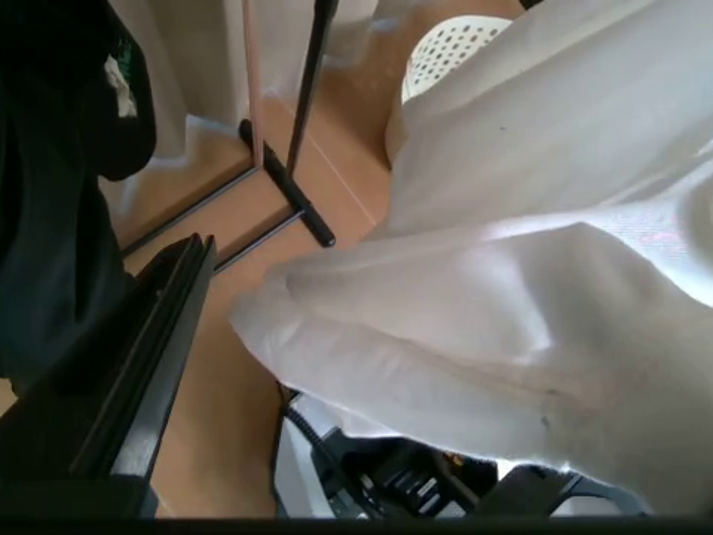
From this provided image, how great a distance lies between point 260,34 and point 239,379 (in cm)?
80.8

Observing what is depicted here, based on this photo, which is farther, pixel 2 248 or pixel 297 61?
pixel 297 61

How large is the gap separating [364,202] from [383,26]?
536mm

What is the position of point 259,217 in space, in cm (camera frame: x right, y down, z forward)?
(-25.4, -13.1, 126.8)

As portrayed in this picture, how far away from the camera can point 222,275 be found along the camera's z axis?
1221mm

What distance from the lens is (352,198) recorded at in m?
1.325

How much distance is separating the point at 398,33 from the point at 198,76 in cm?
68.0

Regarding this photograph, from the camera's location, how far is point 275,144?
51.42 inches

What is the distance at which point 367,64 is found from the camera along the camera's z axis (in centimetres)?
140.1

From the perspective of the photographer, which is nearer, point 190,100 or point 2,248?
point 2,248

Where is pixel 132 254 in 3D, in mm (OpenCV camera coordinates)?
(-548, -32, 1183)

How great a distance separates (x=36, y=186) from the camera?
0.763 feet

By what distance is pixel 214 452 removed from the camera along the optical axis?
115.8 centimetres

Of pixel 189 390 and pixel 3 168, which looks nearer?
pixel 3 168

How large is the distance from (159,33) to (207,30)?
0.344ft

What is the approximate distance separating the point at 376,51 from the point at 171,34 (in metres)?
0.687

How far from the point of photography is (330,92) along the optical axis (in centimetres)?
136.1

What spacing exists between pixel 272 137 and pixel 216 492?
90.8 cm

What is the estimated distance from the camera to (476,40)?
46.83 inches

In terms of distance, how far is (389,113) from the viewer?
138.5 cm

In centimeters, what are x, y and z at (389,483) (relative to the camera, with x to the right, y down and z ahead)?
(6.9, 44.6, 99.7)
